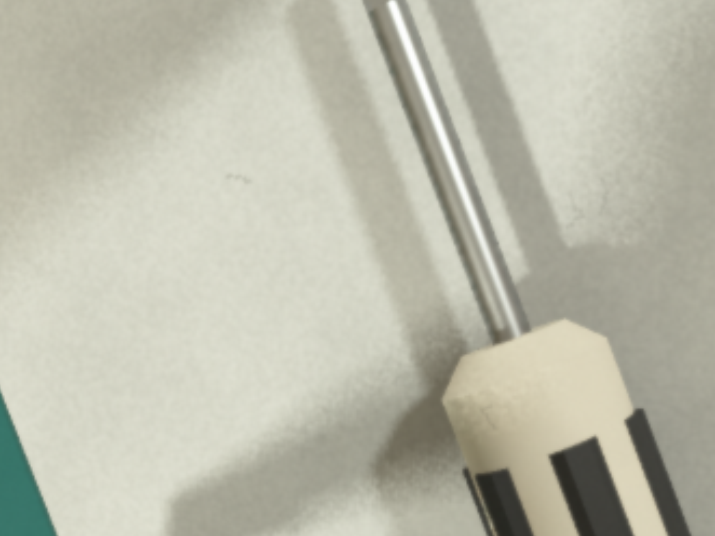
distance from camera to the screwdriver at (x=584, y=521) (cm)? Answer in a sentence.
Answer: The camera depth at the screwdriver at (x=584, y=521) is 9 centimetres.
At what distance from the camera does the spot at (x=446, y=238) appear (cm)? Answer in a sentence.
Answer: The spot at (x=446, y=238) lies at roughly 11 centimetres from the camera.
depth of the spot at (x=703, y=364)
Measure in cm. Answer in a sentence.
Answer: The depth of the spot at (x=703, y=364) is 10 centimetres.
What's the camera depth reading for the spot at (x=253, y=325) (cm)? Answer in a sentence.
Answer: Looking through the camera, the spot at (x=253, y=325) is about 12 centimetres away.
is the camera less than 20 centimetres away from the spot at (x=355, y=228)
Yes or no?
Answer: yes
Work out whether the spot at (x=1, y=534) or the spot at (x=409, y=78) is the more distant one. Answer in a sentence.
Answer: For the spot at (x=1, y=534) versus the spot at (x=409, y=78), the deeper object is the spot at (x=1, y=534).
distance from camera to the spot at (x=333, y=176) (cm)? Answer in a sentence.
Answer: The distance from the camera to the spot at (x=333, y=176) is 11 centimetres.
